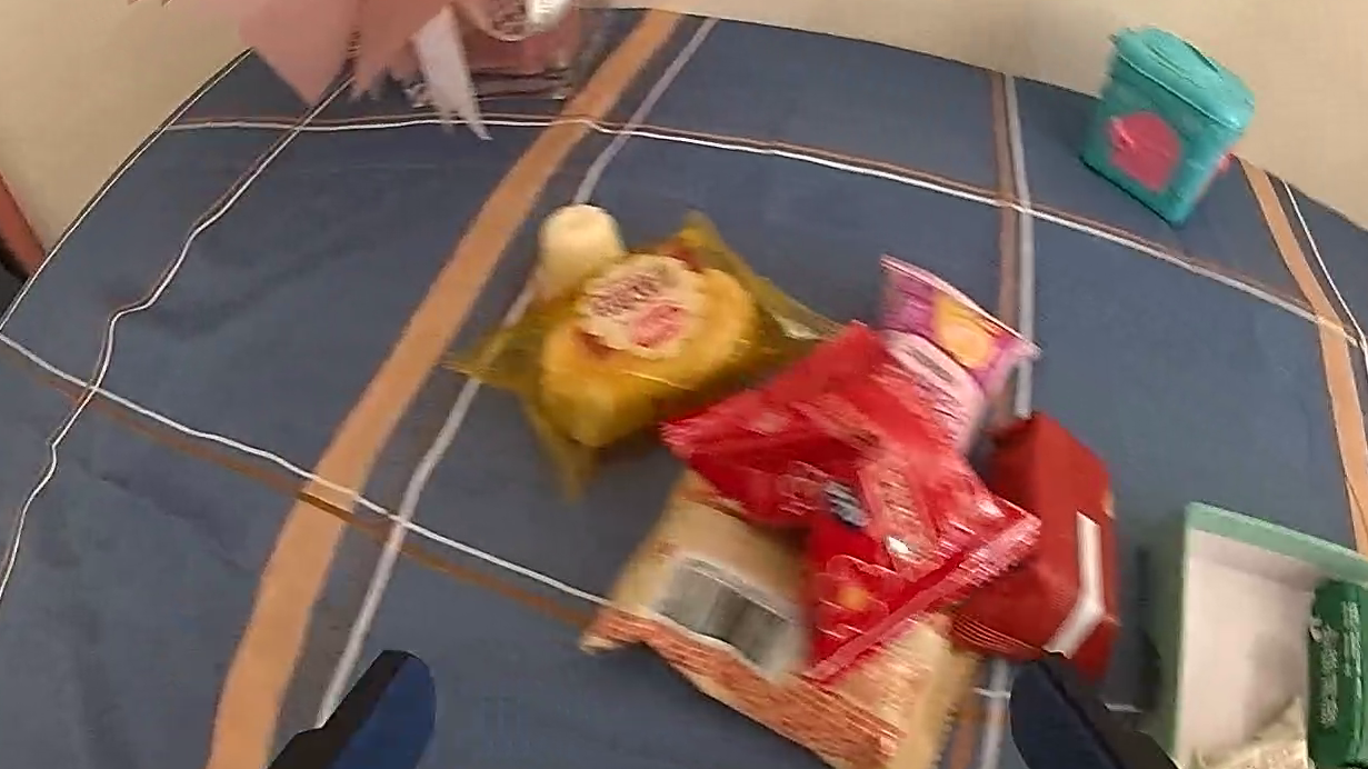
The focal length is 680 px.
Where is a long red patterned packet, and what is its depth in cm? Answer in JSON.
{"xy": [841, 448], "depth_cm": 15.5}
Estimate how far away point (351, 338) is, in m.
0.251
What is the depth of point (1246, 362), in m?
0.252
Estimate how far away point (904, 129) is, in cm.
32.1
